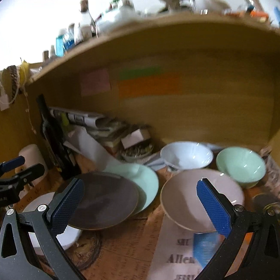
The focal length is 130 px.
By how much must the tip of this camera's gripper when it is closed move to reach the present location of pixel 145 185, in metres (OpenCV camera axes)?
(0.013, 0.074, 0.193)

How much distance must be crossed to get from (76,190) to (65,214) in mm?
23

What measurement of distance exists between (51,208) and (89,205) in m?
0.230

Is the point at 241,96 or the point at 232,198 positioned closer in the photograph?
the point at 232,198

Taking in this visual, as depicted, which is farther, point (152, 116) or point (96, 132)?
point (152, 116)

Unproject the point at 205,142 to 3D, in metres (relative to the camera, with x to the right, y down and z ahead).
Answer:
(0.214, 0.009, 0.395)

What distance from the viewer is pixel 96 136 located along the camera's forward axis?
1.261ft

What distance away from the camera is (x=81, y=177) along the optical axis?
0.338 meters

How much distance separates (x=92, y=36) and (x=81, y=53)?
0.061 m

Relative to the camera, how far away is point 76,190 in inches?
3.50

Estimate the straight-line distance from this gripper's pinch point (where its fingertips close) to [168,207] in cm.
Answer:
12.1

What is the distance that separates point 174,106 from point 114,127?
0.193 metres

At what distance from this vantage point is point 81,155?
1.257ft

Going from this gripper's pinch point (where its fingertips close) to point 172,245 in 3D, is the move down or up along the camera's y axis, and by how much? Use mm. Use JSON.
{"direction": "down", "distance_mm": 138}

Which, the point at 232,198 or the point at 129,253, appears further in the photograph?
the point at 232,198

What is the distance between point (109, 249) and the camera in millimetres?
168

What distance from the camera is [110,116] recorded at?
1.546 feet

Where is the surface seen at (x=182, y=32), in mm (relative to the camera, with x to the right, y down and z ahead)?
(73, -184, 162)

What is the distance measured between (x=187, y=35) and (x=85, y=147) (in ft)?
1.278

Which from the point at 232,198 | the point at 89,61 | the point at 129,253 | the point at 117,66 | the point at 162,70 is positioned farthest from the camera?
the point at 117,66

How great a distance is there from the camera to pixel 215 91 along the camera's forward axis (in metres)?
0.318

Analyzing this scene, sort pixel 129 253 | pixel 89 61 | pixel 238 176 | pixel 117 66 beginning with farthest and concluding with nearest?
pixel 117 66 > pixel 89 61 > pixel 238 176 > pixel 129 253

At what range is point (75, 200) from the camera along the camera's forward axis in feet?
0.276

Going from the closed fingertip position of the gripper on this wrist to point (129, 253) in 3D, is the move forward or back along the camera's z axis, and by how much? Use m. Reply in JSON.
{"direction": "forward", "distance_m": 0.033}

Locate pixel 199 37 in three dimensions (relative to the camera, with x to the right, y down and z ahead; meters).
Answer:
(0.118, -0.205, 0.187)

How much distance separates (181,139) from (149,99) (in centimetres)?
16.6

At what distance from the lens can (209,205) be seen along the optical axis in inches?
3.12
